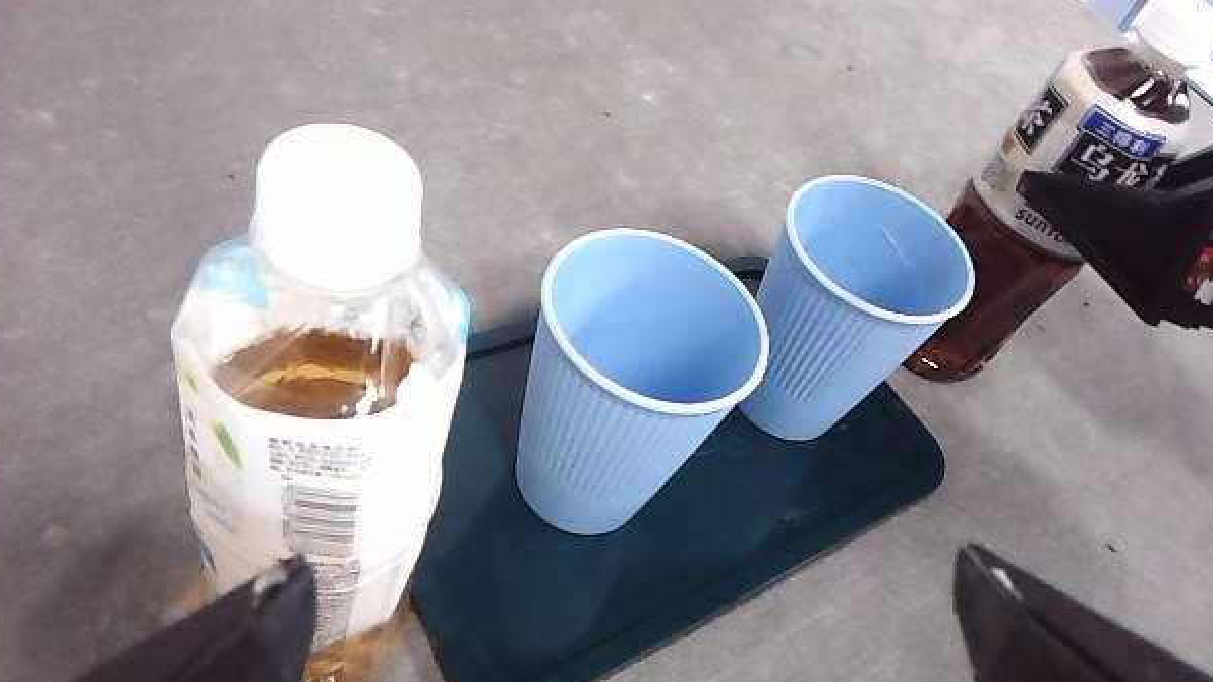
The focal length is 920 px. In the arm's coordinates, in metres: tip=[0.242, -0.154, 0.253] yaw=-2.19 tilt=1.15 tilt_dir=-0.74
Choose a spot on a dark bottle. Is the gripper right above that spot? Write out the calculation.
Dark bottle: at (1010, 257)
Where the gripper would land: below the image
Gap right in the image ≈ 0.211 m
Gap up in the image ≈ 0.272 m
Image right, in the arm's axes = (cos(yaw), sin(yaw)) = (cos(-2.19), sin(-2.19)) = (-0.580, -0.814)
Image up, in the arm's axes = (-sin(yaw), cos(yaw)) = (0.814, -0.580)
Move = gap right × image right + gap up × image up = 0.211 × (-0.580, -0.814) + 0.272 × (0.814, -0.580) = (0.099, -0.330) m
Goal = tip + move = (0.242, -0.154) + (0.099, -0.330) = (0.341, -0.484) m
Length of the move = √(0.099² + (-0.330)²) = 0.345 m
Lined up (within 0.02 m)? 0.345 ≥ 0.02, so no
